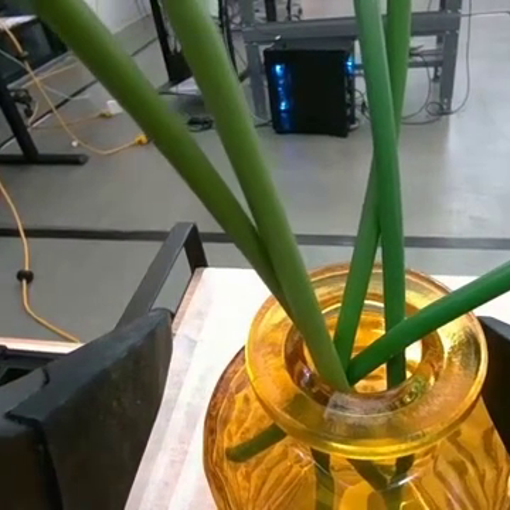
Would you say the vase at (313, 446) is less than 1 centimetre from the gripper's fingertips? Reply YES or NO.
NO.

